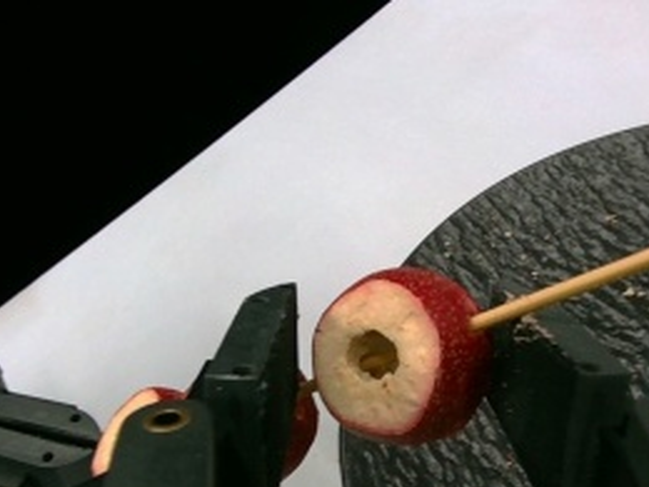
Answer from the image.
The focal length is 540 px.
The estimated width of the fruit slice located at column 403, row 355 is 1.2 inches.
The camera is separated from the fruit slice located at column 403, row 355 by 3.5 inches.
